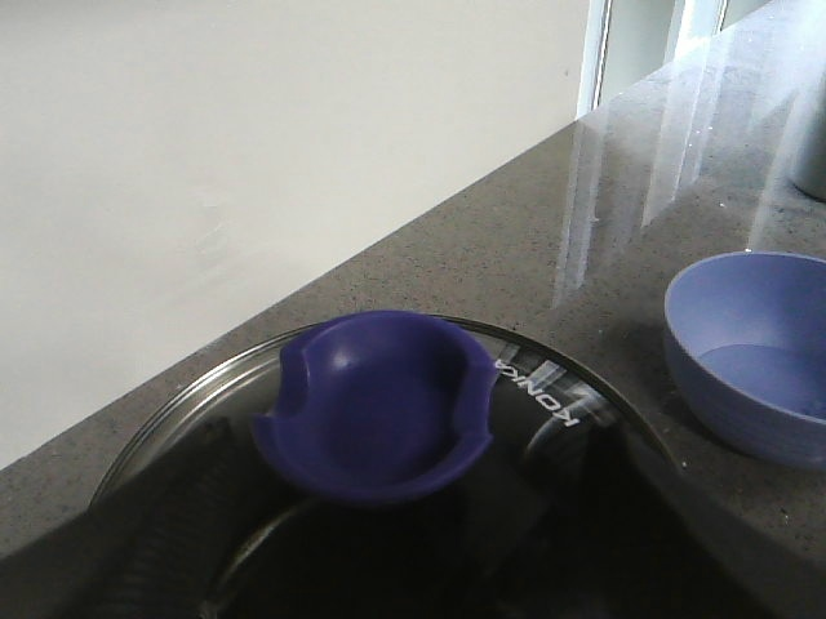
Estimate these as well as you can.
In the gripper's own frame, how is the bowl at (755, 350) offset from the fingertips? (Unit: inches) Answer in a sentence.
Shift 8.9 inches to the right, 4.5 inches down and 10.7 inches forward.
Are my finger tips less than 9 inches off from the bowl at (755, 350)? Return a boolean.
False
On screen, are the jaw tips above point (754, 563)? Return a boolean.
True.
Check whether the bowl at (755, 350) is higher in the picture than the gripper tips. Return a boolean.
True.
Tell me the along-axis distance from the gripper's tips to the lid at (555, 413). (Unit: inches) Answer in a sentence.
Along where the gripper points, the separation between its tips and the lid at (555, 413) is 2.8 inches.
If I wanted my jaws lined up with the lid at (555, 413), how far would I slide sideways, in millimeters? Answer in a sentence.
To line the gripper up with the lid at (555, 413), it needs to move 45 millimeters to the right.
